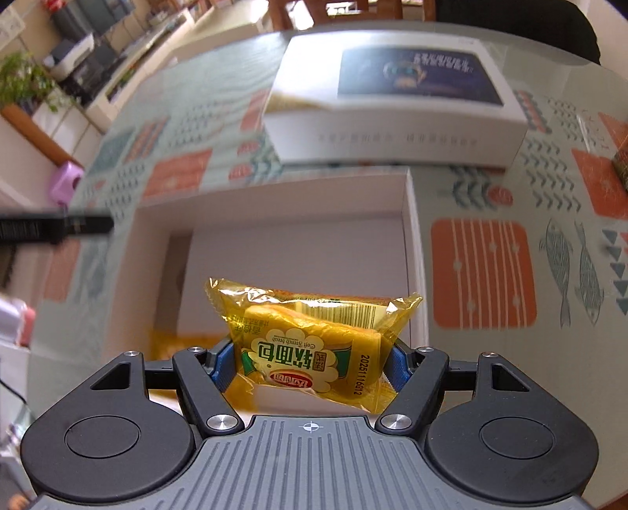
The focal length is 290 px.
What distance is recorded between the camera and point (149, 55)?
1.934 meters

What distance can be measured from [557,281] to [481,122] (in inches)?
6.42

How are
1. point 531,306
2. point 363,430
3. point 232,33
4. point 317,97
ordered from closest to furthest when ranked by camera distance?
point 363,430 → point 531,306 → point 317,97 → point 232,33

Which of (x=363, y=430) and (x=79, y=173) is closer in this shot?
(x=363, y=430)

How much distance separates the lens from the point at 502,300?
21.2 cm

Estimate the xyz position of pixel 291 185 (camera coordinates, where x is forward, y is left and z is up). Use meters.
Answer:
(0.236, 0.015, 0.068)

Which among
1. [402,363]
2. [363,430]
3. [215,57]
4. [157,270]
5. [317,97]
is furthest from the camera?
[215,57]

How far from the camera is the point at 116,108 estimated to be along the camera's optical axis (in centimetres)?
173.2

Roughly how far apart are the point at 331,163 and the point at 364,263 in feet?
0.394

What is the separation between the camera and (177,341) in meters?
0.245

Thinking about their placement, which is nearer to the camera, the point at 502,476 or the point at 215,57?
the point at 502,476

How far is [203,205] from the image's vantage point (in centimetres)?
25.9

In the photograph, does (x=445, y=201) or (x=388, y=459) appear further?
(x=445, y=201)

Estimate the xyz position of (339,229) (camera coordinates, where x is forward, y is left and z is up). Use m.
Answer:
(0.255, -0.026, 0.034)

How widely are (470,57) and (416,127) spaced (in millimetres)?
147

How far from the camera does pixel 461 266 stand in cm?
23.0

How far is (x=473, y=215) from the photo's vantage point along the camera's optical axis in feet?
0.804

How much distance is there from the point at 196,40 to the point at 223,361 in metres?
2.268

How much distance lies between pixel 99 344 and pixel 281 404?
0.764ft

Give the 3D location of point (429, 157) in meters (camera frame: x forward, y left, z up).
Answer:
(0.263, -0.119, 0.111)

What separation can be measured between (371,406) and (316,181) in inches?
7.00

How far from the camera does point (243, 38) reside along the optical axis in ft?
4.857

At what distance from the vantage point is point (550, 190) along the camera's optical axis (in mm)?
237
